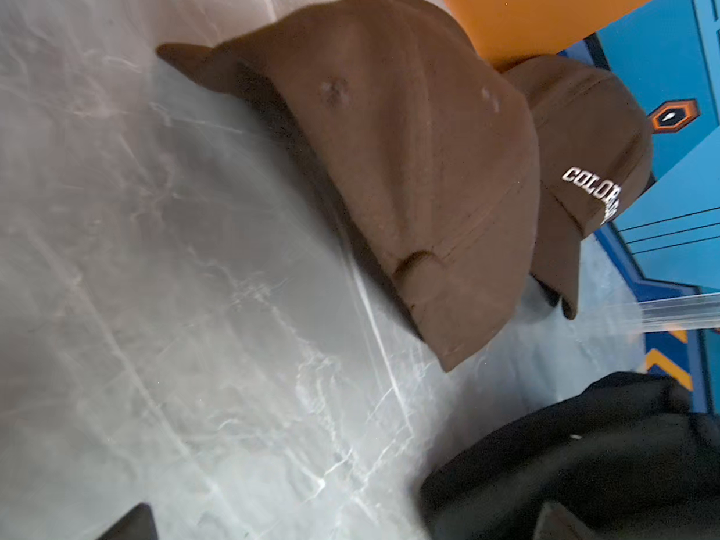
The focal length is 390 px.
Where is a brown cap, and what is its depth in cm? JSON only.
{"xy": [411, 117], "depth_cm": 11.1}
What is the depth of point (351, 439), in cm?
19.7
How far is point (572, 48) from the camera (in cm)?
36.8
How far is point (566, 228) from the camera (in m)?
0.358
